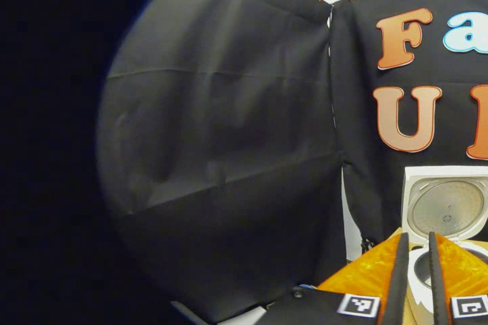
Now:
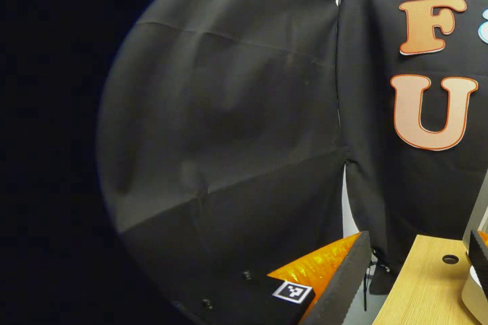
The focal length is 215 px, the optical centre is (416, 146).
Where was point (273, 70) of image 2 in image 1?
[272, 94]
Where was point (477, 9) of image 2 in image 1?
[443, 18]
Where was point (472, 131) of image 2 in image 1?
[442, 134]
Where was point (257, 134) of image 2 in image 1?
[263, 142]
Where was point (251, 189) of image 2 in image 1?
[258, 182]
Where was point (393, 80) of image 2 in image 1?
[375, 92]
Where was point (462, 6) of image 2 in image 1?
[428, 17]
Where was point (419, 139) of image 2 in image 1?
[398, 143]
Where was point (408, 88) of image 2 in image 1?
[385, 99]
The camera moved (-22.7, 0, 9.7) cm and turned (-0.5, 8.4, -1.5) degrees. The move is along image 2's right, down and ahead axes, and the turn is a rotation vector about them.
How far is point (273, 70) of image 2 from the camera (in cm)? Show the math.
Same point in image 1: (272, 94)
Lens distortion: too large to triangulate
Depth by eye ~ 48.8 cm
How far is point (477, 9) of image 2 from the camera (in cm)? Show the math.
Same point in image 1: (443, 18)
Lens distortion: too large to triangulate
Depth by eye ~ 66.9 cm
